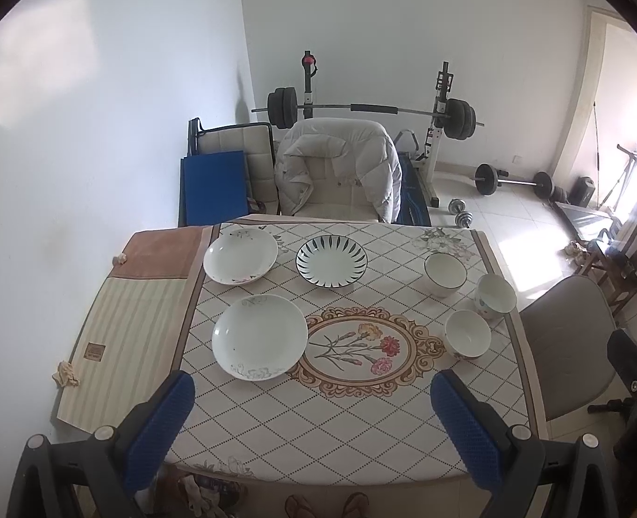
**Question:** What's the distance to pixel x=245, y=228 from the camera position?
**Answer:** 843 millimetres or so.

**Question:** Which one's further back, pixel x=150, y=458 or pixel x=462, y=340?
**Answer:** That's pixel x=462, y=340.

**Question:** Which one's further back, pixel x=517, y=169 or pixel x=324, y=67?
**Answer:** The more distant is pixel x=517, y=169.

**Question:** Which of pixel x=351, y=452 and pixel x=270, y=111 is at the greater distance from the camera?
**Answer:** Probably pixel x=270, y=111.

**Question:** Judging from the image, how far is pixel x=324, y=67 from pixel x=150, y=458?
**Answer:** 2480 millimetres or so.

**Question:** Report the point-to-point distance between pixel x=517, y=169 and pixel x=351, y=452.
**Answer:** Best guess: 3061 millimetres.

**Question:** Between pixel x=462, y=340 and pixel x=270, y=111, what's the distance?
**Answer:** Straight line: 1860 millimetres.

